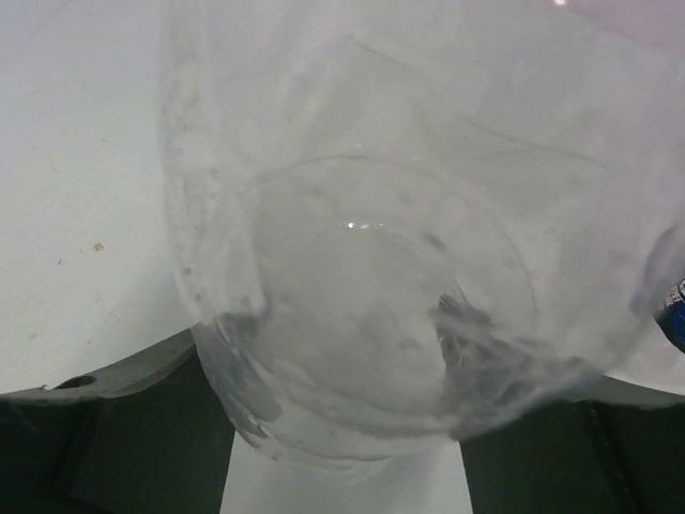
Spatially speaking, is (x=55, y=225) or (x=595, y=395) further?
(x=55, y=225)

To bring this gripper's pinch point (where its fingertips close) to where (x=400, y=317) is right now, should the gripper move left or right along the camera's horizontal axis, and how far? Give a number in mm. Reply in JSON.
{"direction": "right", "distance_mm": 27}

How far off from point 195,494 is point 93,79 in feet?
0.832

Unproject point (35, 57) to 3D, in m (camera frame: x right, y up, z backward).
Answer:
(-0.186, 0.121, -0.247)

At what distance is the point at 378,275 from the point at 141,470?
154 millimetres

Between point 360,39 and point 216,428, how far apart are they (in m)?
0.294

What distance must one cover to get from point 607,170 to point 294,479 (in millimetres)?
286

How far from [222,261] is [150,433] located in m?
0.136

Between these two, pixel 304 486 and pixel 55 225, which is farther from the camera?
pixel 55 225

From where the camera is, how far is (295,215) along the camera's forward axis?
0.726ft

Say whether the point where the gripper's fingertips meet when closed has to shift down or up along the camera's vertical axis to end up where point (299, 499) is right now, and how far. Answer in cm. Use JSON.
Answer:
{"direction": "down", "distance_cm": 7.7}

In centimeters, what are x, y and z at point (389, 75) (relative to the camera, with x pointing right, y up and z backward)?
(2.9, 13.0, -29.3)

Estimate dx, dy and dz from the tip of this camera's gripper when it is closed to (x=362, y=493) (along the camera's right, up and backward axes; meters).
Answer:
(0.007, -0.077, -0.018)

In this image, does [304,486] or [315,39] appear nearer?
[304,486]

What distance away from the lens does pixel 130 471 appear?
0.211 feet

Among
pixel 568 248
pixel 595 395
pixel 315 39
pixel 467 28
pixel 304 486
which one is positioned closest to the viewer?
pixel 595 395

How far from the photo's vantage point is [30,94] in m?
0.233

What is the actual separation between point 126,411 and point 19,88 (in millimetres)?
258

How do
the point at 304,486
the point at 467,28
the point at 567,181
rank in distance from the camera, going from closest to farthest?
1. the point at 304,486
2. the point at 567,181
3. the point at 467,28

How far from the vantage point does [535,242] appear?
0.243 metres

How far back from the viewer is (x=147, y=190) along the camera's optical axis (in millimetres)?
217

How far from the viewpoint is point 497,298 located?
0.221 m

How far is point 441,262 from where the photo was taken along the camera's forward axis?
226 millimetres

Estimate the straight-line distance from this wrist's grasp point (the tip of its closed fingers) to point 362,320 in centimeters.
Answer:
4.4

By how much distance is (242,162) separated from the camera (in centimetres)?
23.3

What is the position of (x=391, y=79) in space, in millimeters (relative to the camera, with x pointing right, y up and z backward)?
(31, 126, -292)

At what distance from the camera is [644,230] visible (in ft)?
0.892
